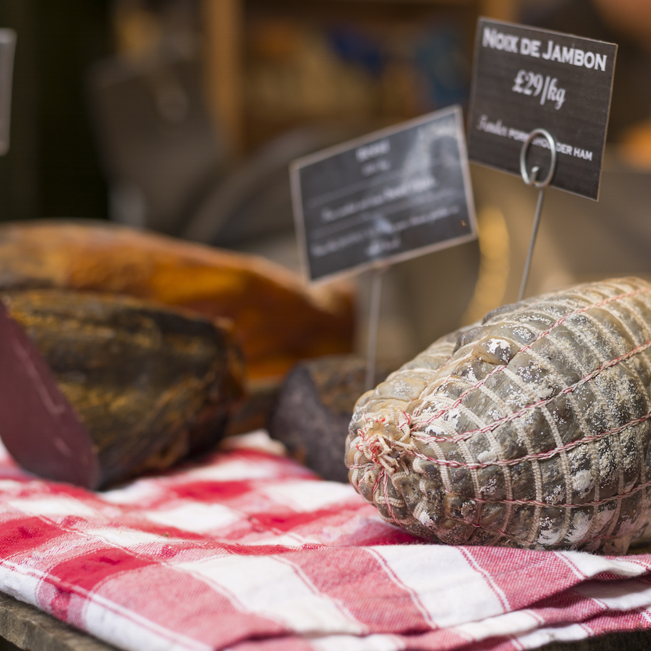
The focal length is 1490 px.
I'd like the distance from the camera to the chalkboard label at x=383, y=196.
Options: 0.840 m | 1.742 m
0.840 m

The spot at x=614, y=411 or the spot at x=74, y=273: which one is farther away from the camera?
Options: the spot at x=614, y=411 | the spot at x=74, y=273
the spot at x=74, y=273

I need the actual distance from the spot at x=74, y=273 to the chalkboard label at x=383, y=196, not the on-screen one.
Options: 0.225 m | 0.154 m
0.225 m

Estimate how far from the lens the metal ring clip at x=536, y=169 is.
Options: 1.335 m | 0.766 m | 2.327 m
0.766 m

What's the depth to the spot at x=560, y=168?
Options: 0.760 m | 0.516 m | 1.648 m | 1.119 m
0.760 m

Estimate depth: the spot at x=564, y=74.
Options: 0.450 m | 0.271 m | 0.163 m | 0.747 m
0.747 m

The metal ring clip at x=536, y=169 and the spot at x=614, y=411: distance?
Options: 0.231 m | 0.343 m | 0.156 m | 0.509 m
0.156 m

